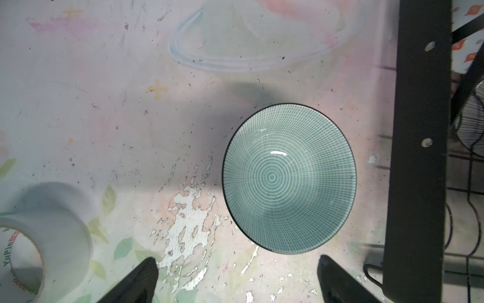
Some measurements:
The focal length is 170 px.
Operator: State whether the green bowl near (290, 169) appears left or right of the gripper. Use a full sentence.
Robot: Measured against the claw, the green bowl near (290, 169) lies right.
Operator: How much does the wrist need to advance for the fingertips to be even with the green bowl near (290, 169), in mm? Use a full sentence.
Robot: Along where the gripper points, the separation between its tips and the green bowl near (290, 169) is 99mm.
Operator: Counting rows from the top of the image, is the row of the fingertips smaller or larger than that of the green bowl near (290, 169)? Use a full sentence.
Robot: The row number is larger for the fingertips.
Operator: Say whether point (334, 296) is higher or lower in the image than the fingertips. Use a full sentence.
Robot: Point (334, 296) is lower in the image.
